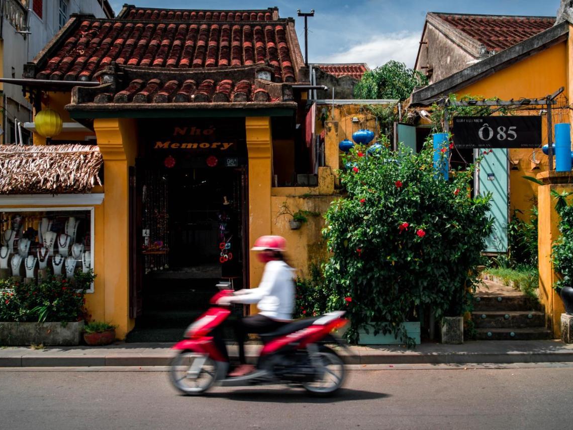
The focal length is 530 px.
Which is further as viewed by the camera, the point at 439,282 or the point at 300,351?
the point at 439,282

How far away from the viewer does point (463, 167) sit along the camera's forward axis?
13.2m

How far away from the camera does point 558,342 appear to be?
8.72m

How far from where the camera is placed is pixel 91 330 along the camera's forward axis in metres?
8.83

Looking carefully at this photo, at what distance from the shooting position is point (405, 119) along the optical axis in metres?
12.0

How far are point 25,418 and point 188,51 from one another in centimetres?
878

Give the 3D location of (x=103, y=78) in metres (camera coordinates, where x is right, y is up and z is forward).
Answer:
(-3.20, 2.39, 9.32)

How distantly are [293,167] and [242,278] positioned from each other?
3.41 meters

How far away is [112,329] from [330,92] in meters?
10.1

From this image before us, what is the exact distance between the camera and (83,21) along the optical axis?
541 inches

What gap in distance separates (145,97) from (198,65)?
9.13ft

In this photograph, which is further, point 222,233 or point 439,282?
point 222,233

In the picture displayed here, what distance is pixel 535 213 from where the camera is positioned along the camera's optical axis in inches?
421

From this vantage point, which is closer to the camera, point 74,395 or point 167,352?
point 74,395

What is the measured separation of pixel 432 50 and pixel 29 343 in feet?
52.2

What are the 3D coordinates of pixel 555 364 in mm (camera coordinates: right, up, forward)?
(4024, -2231, 7869)

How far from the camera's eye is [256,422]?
5427 mm

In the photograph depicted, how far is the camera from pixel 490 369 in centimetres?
769

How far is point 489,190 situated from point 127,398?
928 cm

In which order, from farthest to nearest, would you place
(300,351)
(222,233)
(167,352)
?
(222,233) → (167,352) → (300,351)

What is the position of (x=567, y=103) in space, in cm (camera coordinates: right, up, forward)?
(684, 270, 1279)

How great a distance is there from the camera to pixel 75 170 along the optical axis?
8884mm

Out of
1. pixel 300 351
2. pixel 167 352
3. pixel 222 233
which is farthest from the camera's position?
pixel 222 233
